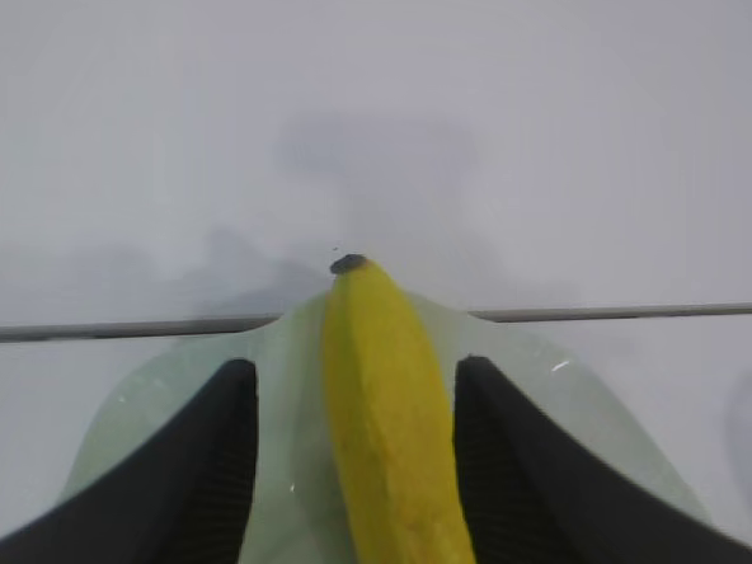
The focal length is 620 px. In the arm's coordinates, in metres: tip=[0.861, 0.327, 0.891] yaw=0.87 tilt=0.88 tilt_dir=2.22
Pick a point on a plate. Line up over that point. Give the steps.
Plate: at (299, 525)
Going straight down, the gripper lands at: (273, 473)
Offset right in the image: about 0.010 m
Offset up in the image: about -0.015 m
Image right, in the arm's axes = (cos(yaw), sin(yaw)) = (cos(0.87), sin(0.87)) = (0.645, 0.764)
Image up, in the arm's axes = (-sin(yaw), cos(yaw)) = (-0.764, 0.645)
Move = offset right * image right + offset up * image up = 0.010 * (0.645, 0.764) + (-0.015) * (-0.764, 0.645) = (0.018, -0.002) m
New position = tip + move = (0.861, 0.327) + (0.018, -0.002) = (0.879, 0.325) m
Length of the move = sqrt(0.018^2 + (-0.002)^2) = 0.018 m
Lined up before the move (within 0.02 m)? 0.018 < 0.02, so yes
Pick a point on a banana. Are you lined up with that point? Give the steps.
Banana: at (389, 410)
Going straight down, the gripper lands at: (273, 473)
Offset right in the image: about 0.022 m
Offset up in the image: about 0.009 m
Image right, in the arm's axes = (cos(yaw), sin(yaw)) = (cos(0.87), sin(0.87)) = (0.645, 0.764)
Image up, in the arm's axes = (-sin(yaw), cos(yaw)) = (-0.764, 0.645)
Move = offset right * image right + offset up * image up = 0.022 * (0.645, 0.764) + 0.009 * (-0.764, 0.645) = (0.007, 0.023) m
New position = tip + move = (0.861, 0.327) + (0.007, 0.023) = (0.868, 0.350) m
Length of the move = sqrt(0.007^2 + 0.023^2) = 0.024 m
Lined up (within 0.02 m)? 0.024 >= 0.02, so no
